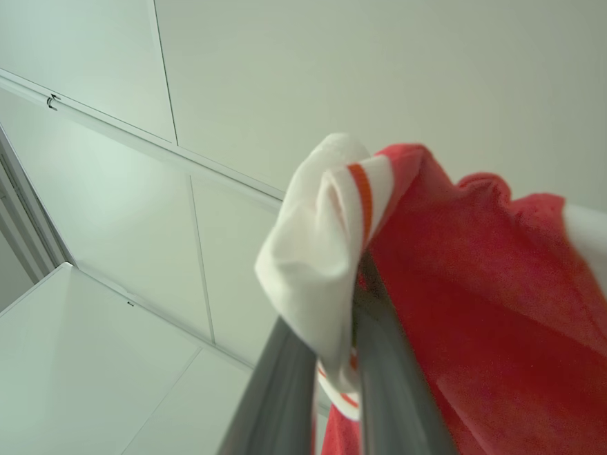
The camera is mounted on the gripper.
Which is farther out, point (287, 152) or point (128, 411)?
point (128, 411)
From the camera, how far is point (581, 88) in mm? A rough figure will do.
309
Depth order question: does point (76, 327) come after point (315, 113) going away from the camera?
Yes
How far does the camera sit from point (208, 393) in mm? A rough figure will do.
1066
